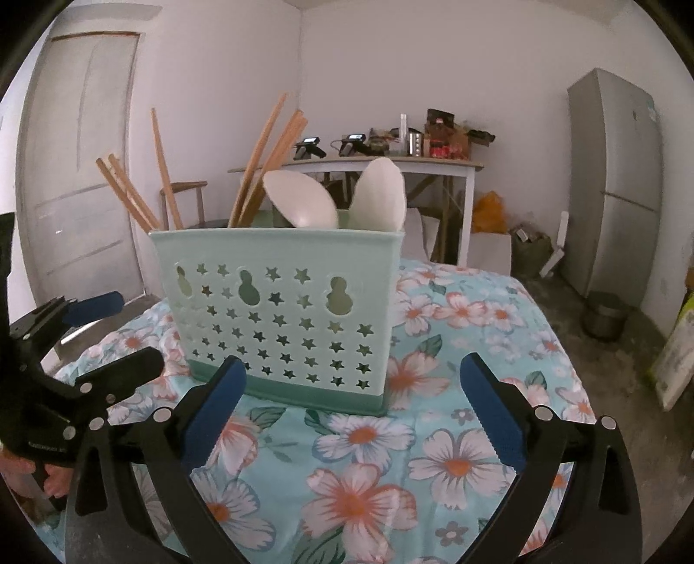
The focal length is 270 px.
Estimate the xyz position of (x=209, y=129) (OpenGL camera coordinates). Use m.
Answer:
(-1.029, 1.107, -1.458)

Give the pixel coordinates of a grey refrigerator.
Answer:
(612, 187)

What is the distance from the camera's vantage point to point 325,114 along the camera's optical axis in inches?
83.85

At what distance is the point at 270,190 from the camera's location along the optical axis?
13.3cm

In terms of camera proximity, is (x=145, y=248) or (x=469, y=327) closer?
(x=469, y=327)

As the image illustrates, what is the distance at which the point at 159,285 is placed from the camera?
1.431m

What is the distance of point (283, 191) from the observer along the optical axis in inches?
5.33

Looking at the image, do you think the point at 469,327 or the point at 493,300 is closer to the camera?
the point at 469,327

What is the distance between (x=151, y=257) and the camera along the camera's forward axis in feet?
4.444

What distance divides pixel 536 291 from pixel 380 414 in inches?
69.83

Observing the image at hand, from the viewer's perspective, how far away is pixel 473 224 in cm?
165.9

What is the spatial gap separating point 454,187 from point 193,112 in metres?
1.992

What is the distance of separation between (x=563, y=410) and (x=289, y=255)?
240 mm

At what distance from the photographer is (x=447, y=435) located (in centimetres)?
15.7

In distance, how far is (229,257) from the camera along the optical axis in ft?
0.489

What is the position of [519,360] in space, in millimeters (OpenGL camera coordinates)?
(159, -73, -213)

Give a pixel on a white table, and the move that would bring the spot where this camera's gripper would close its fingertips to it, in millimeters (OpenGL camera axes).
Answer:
[427, 166], offset (270, 474, -767)

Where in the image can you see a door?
(78,165)

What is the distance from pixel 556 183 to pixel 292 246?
2339 mm

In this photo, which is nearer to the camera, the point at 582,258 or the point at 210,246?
the point at 210,246
